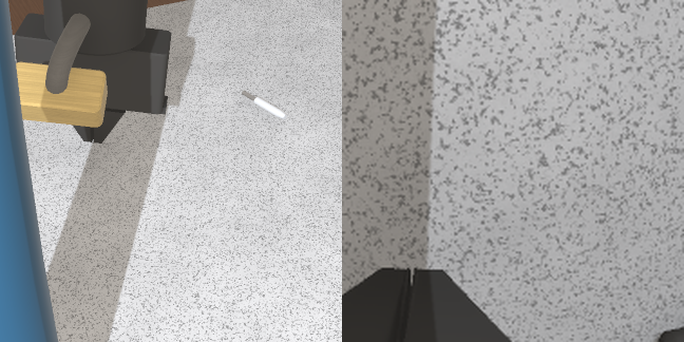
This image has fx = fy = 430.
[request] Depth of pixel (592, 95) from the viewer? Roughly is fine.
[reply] It's roughly 0.10 meters from the lens.
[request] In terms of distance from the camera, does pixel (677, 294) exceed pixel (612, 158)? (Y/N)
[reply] Y
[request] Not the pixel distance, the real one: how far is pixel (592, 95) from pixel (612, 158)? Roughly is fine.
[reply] Somewhere around 0.02 meters.
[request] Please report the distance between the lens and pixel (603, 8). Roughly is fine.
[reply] The camera is 0.10 meters from pixel (603, 8).
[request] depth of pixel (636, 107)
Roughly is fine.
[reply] Looks like 0.11 meters.
